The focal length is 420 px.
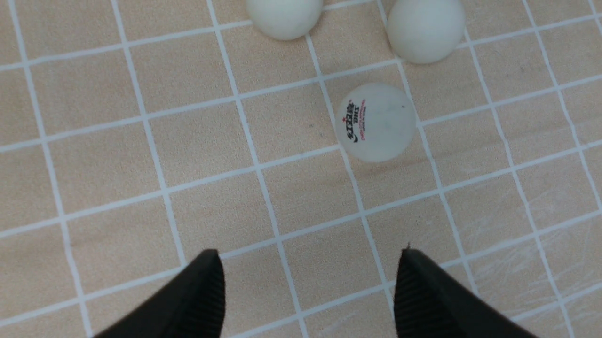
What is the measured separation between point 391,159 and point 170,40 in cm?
13.2

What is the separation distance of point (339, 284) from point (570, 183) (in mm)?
151

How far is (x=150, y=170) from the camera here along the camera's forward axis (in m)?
0.21

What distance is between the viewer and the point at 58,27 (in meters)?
0.21

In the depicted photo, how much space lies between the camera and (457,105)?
24.5 centimetres

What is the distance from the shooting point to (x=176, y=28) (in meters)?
0.22

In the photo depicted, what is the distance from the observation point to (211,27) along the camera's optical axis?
226mm

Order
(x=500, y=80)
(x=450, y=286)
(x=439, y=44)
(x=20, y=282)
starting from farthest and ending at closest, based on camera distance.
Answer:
1. (x=500, y=80)
2. (x=439, y=44)
3. (x=20, y=282)
4. (x=450, y=286)

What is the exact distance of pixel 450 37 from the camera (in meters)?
0.22

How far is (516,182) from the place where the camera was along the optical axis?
0.798 feet

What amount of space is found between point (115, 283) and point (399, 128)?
0.15m

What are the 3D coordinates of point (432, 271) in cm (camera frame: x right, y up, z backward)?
(3.1, -2.3, -10.0)

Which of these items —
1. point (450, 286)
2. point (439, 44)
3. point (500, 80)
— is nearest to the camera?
point (450, 286)

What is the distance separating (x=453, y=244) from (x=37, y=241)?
0.672 feet

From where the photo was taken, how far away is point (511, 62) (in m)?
0.26

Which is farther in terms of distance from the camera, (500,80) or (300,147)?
(500,80)

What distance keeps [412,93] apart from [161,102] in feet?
0.45

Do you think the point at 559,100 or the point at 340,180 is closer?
the point at 340,180

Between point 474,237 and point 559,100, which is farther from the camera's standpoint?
point 559,100

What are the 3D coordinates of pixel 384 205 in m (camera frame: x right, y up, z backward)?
(0.043, -0.017, -0.227)

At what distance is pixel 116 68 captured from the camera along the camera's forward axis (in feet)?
0.70

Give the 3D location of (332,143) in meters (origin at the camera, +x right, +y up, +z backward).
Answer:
(0.016, 0.017, -0.227)

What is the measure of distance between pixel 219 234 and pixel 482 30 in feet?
0.64
